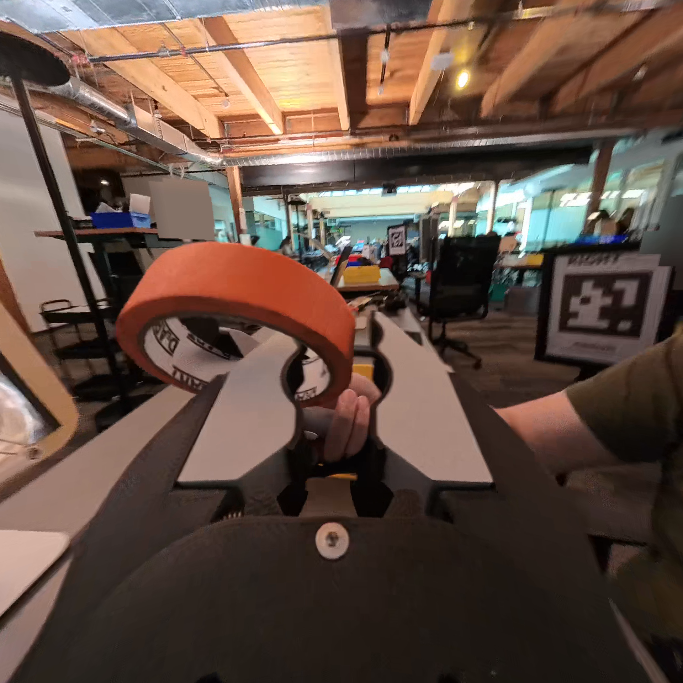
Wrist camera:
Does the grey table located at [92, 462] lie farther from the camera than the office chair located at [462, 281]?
No

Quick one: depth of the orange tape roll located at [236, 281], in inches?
4 in

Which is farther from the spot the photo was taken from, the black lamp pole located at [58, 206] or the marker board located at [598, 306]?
The black lamp pole

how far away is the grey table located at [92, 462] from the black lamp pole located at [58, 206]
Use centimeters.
169 cm

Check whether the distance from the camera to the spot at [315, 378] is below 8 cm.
No

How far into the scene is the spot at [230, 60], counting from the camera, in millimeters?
3284 mm

